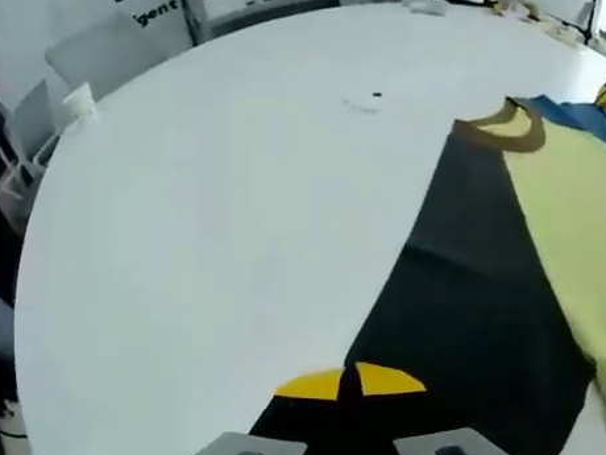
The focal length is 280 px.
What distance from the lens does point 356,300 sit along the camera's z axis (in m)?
0.14

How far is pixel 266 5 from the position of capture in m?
1.41

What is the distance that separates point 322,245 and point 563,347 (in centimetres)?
16.2

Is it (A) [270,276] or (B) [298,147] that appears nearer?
(A) [270,276]

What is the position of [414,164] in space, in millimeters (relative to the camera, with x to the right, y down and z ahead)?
(84, -50, 199)

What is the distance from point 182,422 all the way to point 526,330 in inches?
7.75

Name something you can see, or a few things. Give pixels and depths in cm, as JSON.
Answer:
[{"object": "garment", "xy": [577, 255], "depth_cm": 12.3}, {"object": "large white table", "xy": [221, 227], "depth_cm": 19.2}, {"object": "brownish curved neckband", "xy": [507, 131], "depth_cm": 20.7}]

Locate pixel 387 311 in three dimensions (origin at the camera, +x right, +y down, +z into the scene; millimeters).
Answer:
(43, 43, 134)

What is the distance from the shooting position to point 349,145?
0.733 ft

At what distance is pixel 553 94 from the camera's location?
0.27 metres

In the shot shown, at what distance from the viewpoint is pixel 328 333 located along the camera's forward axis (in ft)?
0.45

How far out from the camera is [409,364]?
0.12 metres

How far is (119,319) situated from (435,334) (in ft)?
0.67

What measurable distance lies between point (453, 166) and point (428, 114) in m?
0.09

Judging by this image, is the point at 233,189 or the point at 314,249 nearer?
the point at 314,249

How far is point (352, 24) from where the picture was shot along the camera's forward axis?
1.690ft

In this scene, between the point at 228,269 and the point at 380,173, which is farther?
the point at 380,173

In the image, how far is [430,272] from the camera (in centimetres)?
14.2
